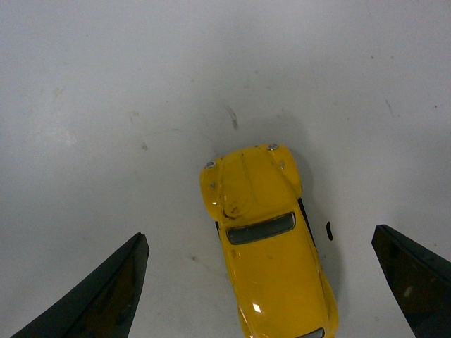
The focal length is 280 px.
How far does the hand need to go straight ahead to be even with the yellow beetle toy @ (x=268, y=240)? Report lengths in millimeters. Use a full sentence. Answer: Only counting the approach direction, the yellow beetle toy @ (x=268, y=240) is forward of the fingertip plane by 7 mm.
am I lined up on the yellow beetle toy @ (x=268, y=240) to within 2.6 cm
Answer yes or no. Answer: yes
